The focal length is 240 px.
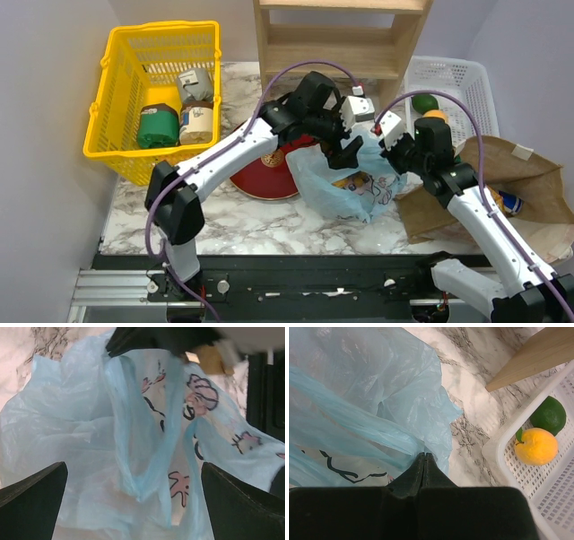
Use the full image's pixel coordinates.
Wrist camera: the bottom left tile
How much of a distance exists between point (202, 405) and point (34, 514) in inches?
8.87

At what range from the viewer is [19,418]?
23.5 cm

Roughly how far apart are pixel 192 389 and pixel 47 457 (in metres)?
0.171

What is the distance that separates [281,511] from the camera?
75mm

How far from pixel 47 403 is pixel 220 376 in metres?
0.289

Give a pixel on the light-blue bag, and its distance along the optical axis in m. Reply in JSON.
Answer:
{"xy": [67, 428], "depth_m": 0.230}

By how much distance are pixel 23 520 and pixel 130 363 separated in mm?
157

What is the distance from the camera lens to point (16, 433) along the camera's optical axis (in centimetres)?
23.2

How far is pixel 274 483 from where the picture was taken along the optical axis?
0.390 m

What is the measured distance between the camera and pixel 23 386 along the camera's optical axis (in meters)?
0.373

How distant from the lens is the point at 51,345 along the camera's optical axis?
1.272ft

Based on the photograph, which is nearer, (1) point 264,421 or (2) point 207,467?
(2) point 207,467

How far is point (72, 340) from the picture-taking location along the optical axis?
15.44 inches

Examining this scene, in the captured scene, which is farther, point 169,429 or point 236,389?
point 236,389

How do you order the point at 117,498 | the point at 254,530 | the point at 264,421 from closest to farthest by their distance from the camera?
the point at 254,530 < the point at 117,498 < the point at 264,421

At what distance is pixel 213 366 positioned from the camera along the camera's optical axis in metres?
0.396

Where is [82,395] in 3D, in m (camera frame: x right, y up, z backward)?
(-0.057, 0.037, -0.235)

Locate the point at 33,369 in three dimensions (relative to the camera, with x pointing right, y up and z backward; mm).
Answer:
(-131, 77, -292)
